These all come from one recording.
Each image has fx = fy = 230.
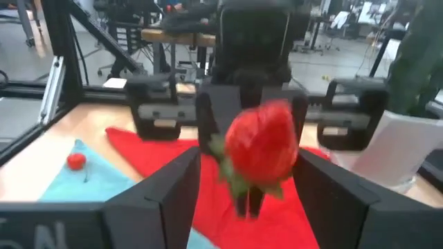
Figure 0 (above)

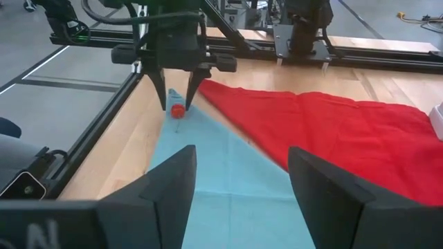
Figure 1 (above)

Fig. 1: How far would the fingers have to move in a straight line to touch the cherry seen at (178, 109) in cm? Roughly 28 centimeters.
